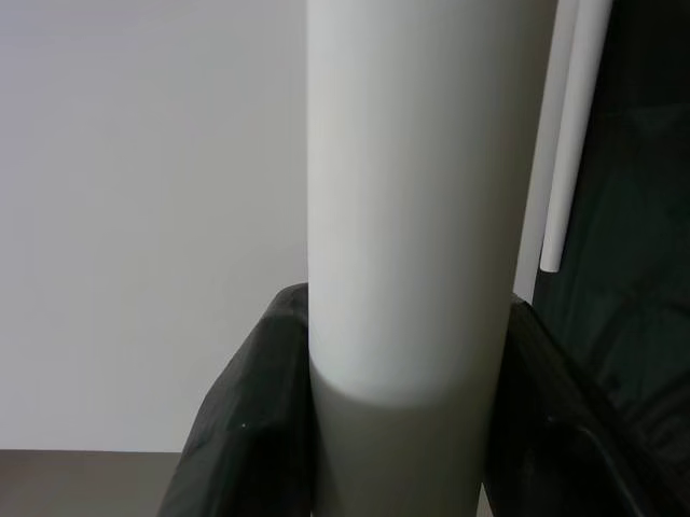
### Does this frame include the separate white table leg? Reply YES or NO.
YES.

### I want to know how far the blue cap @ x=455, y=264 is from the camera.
Not in view.

